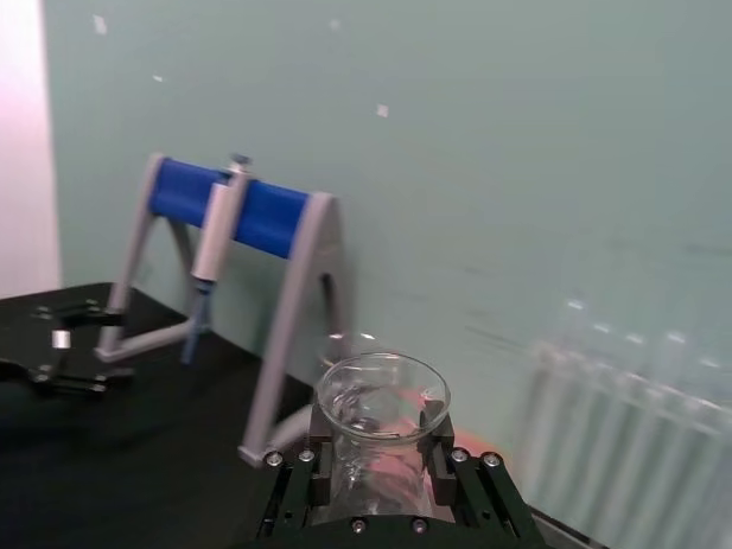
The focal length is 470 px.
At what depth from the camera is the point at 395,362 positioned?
167mm

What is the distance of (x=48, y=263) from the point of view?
3.325 ft

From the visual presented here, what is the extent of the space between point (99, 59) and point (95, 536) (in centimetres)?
76.4

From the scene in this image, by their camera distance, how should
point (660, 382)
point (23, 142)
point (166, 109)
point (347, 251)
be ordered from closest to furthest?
point (660, 382), point (347, 251), point (166, 109), point (23, 142)

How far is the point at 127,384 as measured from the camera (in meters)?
0.40

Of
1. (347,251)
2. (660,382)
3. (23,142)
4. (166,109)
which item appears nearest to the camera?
(660,382)

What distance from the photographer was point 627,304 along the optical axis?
15.27 inches

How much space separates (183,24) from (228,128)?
171 mm

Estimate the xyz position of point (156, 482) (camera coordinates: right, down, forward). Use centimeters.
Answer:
(-19.4, 19.2, 42.6)

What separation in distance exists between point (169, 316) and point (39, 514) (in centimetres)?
41.3

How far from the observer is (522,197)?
16.64 inches

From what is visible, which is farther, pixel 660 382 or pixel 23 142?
pixel 23 142

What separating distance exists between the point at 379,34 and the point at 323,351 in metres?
0.33

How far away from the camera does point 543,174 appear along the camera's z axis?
0.41 m

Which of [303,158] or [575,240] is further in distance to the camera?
[303,158]

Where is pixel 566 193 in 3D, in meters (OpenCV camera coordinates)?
(0.171, -0.069, 0.401)

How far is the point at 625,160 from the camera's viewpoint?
37.0 cm

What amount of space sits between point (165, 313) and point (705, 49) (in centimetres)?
75.8

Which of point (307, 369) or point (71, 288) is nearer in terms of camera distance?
point (307, 369)

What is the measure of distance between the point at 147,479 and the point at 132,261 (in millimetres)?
280

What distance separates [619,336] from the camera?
1.292 ft

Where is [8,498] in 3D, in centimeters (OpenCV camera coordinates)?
(-30.0, 18.8, 38.5)

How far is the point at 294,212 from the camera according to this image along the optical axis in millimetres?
463
